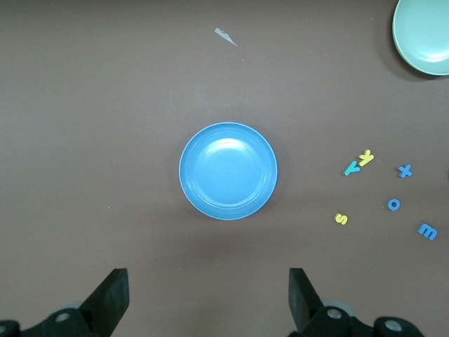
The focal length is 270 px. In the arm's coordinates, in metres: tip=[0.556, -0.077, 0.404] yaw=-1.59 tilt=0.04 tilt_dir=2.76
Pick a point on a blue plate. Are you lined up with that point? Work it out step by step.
Blue plate: at (228, 166)
Where the gripper would land: (224, 177)
Offset right in the image ≈ 0.009 m
Offset up in the image ≈ 0.022 m
Image right, in the arm's axes = (cos(yaw), sin(yaw)) = (cos(-1.59), sin(-1.59)) = (-0.019, -1.000)
Image up, in the arm's axes = (-sin(yaw), cos(yaw)) = (1.000, -0.019)
Move = offset right × image right + offset up × image up = 0.009 × (-0.019, -1.000) + 0.022 × (1.000, -0.019) = (0.022, -0.009) m
Goal = tip + move = (0.556, -0.077) + (0.022, -0.009) = (0.578, -0.086) m
Length of the move = √(0.022² + (-0.009)²) = 0.024 m
Lined up (within 0.02 m)? 0.024 ≥ 0.02, so no
